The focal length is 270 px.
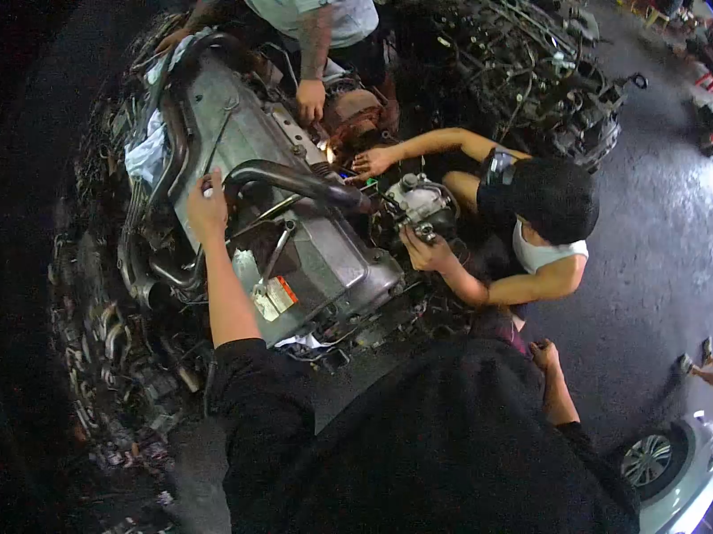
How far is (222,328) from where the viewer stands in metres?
0.39

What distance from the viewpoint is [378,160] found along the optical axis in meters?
0.76

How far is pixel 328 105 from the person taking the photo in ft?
2.55

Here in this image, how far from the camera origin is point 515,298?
2.217 ft

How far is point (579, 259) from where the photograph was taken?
0.53 metres

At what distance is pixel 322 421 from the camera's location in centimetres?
118.6

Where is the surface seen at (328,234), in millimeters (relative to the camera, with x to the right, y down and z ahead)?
(-54, -62, 520)

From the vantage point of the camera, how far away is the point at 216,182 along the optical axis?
17.32 inches

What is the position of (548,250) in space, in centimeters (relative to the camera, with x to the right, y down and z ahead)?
(49.8, -4.9, 58.7)

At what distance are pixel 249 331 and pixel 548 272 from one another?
0.72 m

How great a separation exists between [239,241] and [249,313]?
0.19 m

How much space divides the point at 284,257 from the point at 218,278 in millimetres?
138

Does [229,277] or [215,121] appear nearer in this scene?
[229,277]

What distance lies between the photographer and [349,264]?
522mm

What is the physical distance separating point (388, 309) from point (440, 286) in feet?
0.67

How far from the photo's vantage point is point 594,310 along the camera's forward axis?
3.559 ft

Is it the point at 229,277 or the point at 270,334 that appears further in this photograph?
the point at 270,334

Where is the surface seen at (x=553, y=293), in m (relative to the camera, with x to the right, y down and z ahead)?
(0.542, 0.068, 0.615)

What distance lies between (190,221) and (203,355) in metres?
0.74

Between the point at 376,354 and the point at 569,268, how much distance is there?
757 mm
